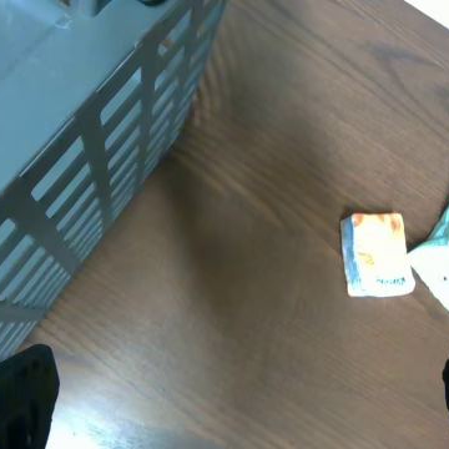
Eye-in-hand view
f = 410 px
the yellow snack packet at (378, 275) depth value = 36.2 centimeters
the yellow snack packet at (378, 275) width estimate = 5.8 centimeters
